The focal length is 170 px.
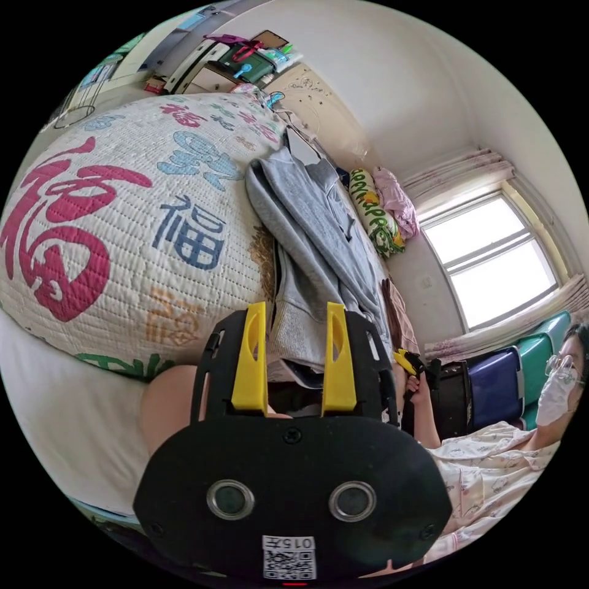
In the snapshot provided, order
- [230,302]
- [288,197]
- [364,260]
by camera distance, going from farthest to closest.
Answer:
[364,260], [288,197], [230,302]

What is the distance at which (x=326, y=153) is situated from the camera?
1.741 meters

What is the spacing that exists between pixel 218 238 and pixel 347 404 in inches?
8.41

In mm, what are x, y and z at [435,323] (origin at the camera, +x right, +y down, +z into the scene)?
(1358, 213, 1347)

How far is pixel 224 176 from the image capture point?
0.252m

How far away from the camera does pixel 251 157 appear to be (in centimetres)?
34.3

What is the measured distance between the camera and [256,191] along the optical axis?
0.280m

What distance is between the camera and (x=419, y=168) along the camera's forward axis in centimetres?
167.3

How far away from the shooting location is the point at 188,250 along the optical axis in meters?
0.160

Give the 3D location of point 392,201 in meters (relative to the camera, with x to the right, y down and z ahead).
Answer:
(0.963, -0.985, 1.392)

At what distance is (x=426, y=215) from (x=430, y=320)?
1.416 m

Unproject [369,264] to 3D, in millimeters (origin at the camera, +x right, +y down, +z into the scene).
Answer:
(342, -169, 758)

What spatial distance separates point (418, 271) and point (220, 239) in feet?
6.702

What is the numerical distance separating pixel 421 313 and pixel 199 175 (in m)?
1.937

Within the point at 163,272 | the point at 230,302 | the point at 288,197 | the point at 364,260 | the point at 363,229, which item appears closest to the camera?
the point at 163,272

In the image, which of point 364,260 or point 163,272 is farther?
point 364,260

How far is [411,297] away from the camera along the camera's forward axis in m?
1.604

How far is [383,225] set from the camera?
1.448 meters

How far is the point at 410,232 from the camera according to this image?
1586 mm

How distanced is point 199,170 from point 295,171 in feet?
1.232

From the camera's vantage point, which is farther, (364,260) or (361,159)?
(361,159)

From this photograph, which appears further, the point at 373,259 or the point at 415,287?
the point at 415,287

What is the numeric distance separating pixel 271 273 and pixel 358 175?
7.288 feet
